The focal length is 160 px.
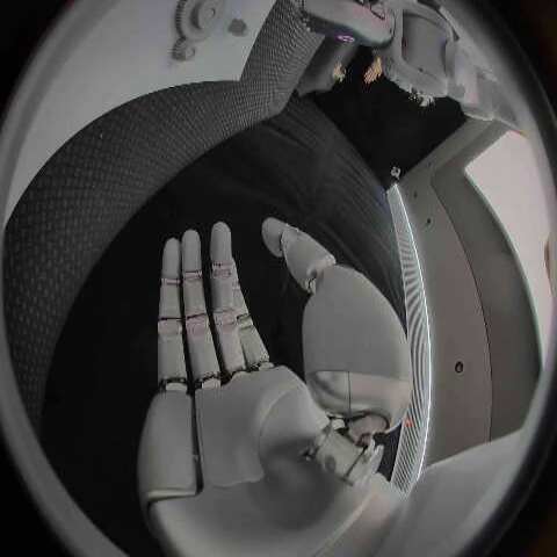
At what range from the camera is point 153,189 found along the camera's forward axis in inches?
7.84

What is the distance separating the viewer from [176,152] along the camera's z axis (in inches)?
7.89

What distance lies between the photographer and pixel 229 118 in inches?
10.78

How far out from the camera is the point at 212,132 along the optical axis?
0.26 metres

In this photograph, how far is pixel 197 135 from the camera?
8.73 inches

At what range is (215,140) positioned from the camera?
0.943ft

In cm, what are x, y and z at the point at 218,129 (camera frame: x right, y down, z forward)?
(-12.0, -26.0, 26.9)

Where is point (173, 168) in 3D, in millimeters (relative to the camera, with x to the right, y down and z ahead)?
(-178, -156, 218)

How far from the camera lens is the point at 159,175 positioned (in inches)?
7.64

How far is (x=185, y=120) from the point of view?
0.17 meters

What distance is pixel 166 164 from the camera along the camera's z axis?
19.3cm
